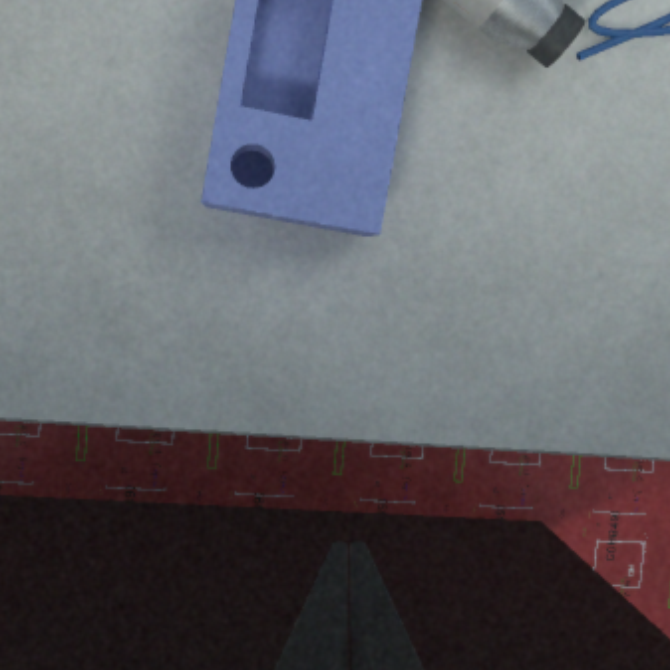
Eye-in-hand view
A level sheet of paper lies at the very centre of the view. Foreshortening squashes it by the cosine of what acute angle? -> 9°.
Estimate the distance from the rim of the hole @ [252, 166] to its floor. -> 0.026 m.
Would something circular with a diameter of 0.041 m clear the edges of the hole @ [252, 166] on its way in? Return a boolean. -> False
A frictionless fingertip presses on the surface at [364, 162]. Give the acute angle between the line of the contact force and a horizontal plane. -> 90°.
